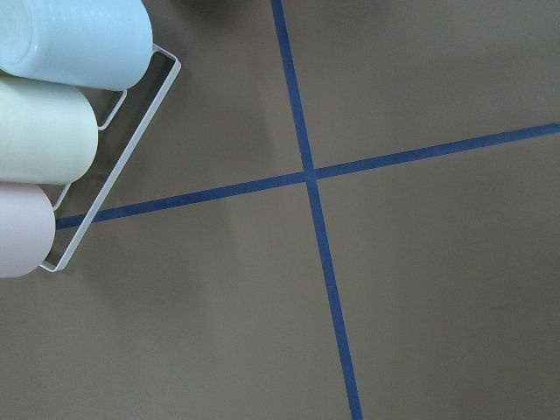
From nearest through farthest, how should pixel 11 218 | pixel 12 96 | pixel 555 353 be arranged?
pixel 12 96 → pixel 11 218 → pixel 555 353

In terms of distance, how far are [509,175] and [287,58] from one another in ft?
0.77

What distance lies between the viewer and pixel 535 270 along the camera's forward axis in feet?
1.24

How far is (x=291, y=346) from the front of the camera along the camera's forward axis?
1.255 feet

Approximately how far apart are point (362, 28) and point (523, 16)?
0.15 metres

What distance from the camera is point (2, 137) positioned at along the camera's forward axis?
240 mm

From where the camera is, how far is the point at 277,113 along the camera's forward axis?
1.265 ft

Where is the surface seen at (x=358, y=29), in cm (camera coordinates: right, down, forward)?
(7.4, -17.3, 38.4)

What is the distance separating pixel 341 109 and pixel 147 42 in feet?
0.59

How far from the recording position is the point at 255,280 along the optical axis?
0.38 m

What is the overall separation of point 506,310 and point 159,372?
1.083ft

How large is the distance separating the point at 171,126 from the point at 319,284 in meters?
0.21

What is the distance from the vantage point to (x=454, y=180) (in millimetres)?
380

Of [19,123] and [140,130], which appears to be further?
[140,130]

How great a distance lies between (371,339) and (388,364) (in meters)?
0.03

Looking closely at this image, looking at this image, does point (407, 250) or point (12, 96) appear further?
point (407, 250)

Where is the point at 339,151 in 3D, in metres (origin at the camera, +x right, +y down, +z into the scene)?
(0.055, -0.057, 0.384)

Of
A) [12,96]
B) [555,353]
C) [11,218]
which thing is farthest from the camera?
[555,353]

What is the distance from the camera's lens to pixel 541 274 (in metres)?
0.38

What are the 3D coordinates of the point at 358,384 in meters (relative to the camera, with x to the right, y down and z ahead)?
(0.073, 0.161, 0.381)

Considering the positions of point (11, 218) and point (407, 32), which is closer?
point (11, 218)

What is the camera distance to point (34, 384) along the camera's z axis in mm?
389

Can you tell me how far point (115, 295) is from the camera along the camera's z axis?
15.26 inches
